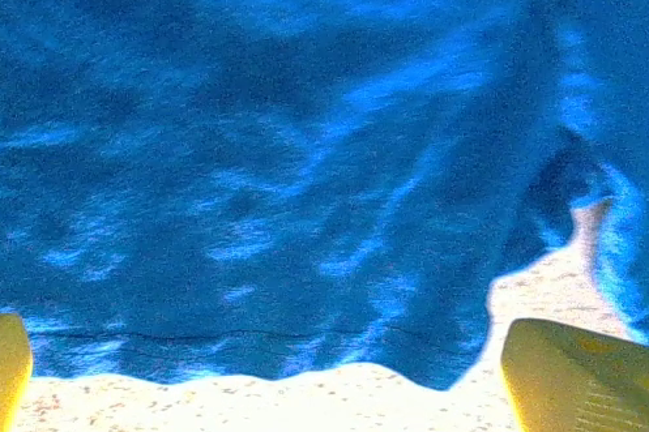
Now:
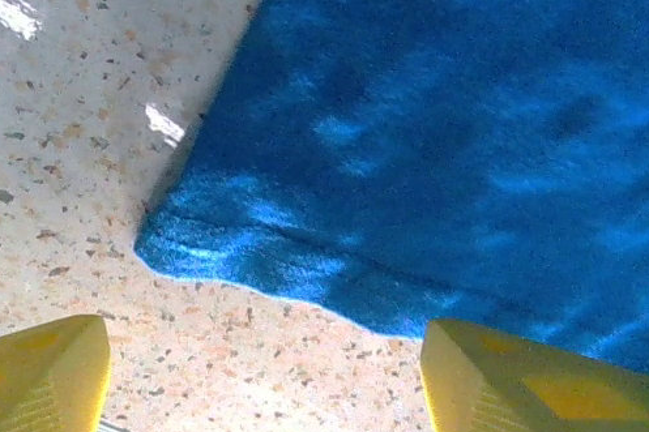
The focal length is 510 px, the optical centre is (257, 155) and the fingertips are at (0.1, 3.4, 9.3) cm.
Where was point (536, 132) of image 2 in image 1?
[220, 219]
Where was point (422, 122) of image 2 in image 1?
[127, 234]
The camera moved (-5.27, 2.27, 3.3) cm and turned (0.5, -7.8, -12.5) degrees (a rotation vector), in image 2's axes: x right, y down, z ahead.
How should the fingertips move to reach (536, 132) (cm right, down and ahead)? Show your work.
Match in image 1: (220, 219)
Lens distortion: small
Without the rotation = (220, 219) rotated by (-0.5, 7.8, 12.5) degrees = (276, 221)
Disparity in x = 276 − 536 = -260 px
Pixels from centre = 276 − 257 = 19 px
Depth = (focal length × move right − pixels from centre × move ahead) ÷ disparity = (510 × (-5.27) − 19 × 3.3) ÷ (-260) = (-2687.7 − 62.7) ÷ (-260) = -2750.4 ÷ (-260) = 10.6 cm
Right of the camera = (x − centre x) × depth ÷ focal length = (536 − 257) × 10.6 ÷ 510 = 5.8 cm
Down from the camera = (y − centre y) × depth ÷ focal length = (132 − 155) × 10.6 ÷ 510 = -0.5 cm
From the fingertips = (right, down, depth) − fingertips = (5.8, -0.5, 10.6) − (0.1, 3.4, 9.3) = (5.7, -3.9, 1.3) cm
Between the fingers? no
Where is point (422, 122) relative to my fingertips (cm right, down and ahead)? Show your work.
Match in image 1: (127, 234)
Lens distortion: small
Without the rotation = (127, 234) rotated by (-0.5, 7.8, 12.5) degrees = (184, 215)
Disparity in x = 184 − 422 = -238 px
Pixels from centre = 184 − 257 = -73 px
Depth = (focal length × move right − pixels from centre × move ahead) ÷ disparity = (510 × (-5.27) − (-73) × 3.3) ÷ (-238) = (-2687.7 − (-240.9)) ÷ (-238) = -2446.8 ÷ (-238) = 10.3 cm
Right of the camera = (x − centre x) × depth ÷ focal length = (422 − 257) × 10.3 ÷ 510 = 3.3 cm
Down from the camera = (y − centre y) × depth ÷ focal length = (122 − 155) × 10.3 ÷ 510 = -0.7 cm
From the fingertips = (right, down, depth) − fingertips = (3.3, -0.7, 10.3) − (0.1, 3.4, 9.3) = (3.2, -4.1, 1.0) cm
Between the fingers? no
